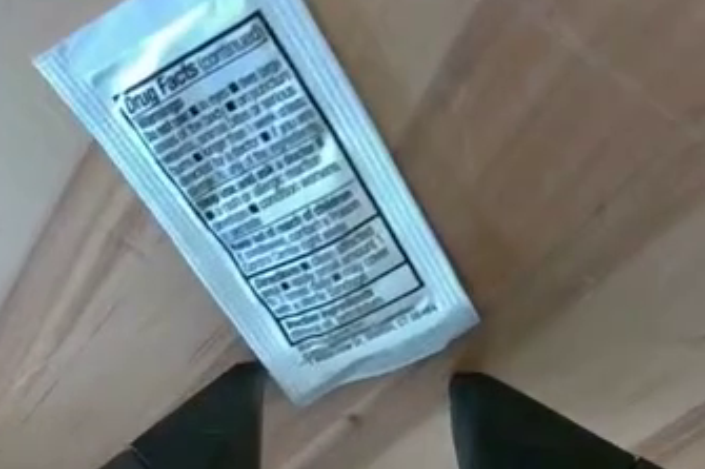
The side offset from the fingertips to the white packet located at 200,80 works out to 0.02 m left.
